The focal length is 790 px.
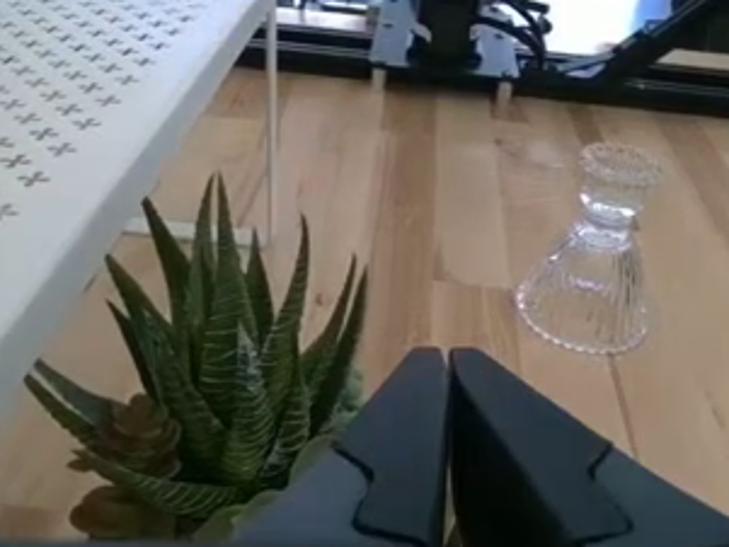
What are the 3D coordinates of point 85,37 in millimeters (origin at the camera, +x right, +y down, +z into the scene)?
(-100, -85, 281)

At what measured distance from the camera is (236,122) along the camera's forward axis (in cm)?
64.7

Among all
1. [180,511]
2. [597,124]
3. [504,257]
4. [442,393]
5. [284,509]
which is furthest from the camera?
[597,124]

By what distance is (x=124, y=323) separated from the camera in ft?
0.829

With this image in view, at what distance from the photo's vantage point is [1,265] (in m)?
0.164

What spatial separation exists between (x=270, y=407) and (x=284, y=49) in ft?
1.912

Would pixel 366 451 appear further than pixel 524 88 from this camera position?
No

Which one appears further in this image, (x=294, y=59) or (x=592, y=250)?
(x=294, y=59)

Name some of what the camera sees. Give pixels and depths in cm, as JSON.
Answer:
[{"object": "plant", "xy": [214, 378], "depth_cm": 21.6}]

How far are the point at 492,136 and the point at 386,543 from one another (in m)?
0.628

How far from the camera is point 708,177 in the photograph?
2.027ft

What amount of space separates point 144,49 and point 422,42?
0.473 metres

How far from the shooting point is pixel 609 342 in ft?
1.413

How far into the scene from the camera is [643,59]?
0.710 m

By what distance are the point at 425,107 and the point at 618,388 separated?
377 mm

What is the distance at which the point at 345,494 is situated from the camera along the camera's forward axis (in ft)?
0.217

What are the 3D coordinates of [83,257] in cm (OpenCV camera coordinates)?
(-6.3, -0.4, 17.8)

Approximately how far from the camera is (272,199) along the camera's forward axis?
0.502 m
